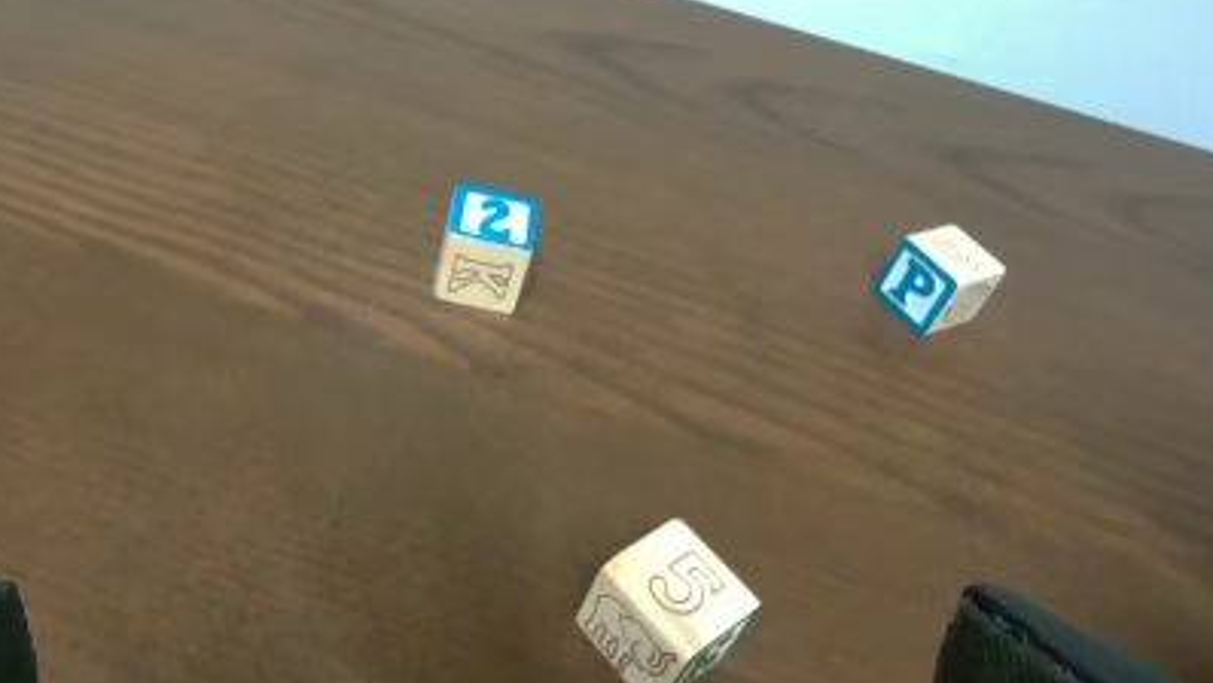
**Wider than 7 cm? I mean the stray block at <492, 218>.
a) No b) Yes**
a

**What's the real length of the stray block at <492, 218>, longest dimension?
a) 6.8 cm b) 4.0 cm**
b

